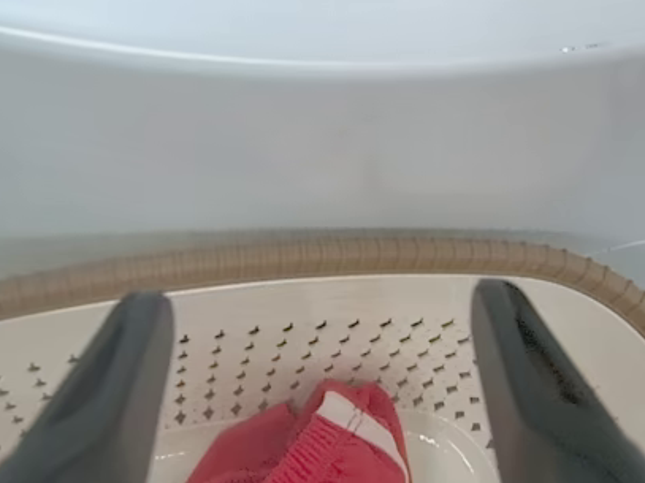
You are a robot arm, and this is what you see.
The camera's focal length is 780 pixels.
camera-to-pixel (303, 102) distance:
173 millimetres
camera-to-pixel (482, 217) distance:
251 millimetres
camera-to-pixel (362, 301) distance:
270 millimetres
